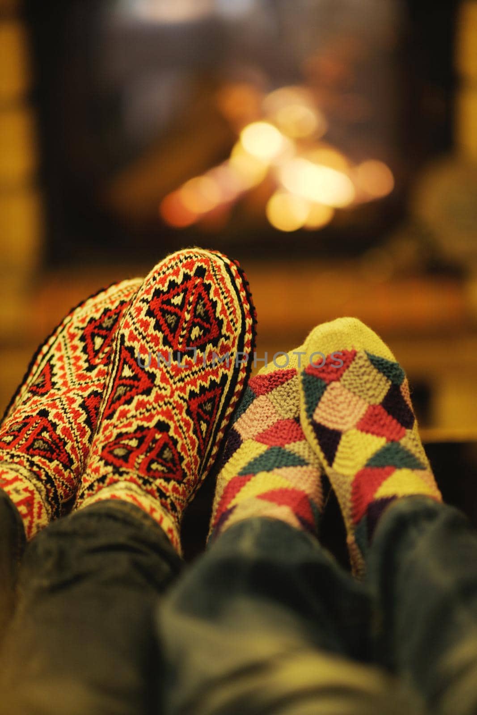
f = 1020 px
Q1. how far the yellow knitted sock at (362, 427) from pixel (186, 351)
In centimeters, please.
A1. 16.7 cm

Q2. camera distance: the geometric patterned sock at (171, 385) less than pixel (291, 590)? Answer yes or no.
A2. no

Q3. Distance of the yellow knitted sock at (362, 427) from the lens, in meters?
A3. 0.771 m

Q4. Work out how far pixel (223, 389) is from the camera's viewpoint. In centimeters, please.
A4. 84.9 cm

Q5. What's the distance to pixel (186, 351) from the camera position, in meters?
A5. 0.848 m

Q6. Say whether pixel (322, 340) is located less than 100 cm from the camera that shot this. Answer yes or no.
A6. yes

